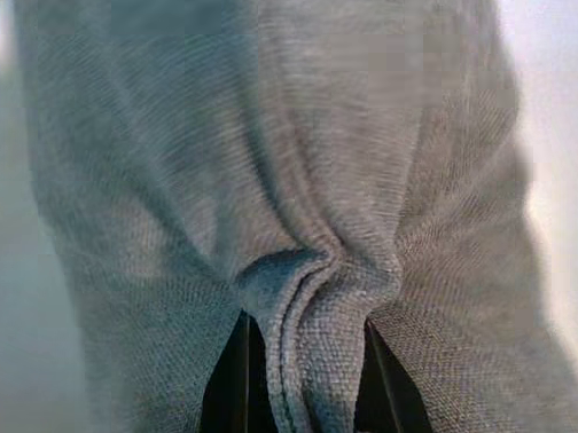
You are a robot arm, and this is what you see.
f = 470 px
[request] Distance of point (155, 398) from the lens in inches?
[reply] 3.9 inches
[request] In the actual world, point (350, 332) is how far from point (311, 206) in inches?
[reply] 0.8 inches
[request] What's the z-distance of point (311, 206) from the camera in inches?
[reply] 2.9 inches
[request] Judging from the image, how far is point (155, 398) from point (479, 420) in inches?
[reply] 2.6 inches
[request] Looking at this photo, what's the depth of point (217, 32) in inches?
[reply] 3.2 inches
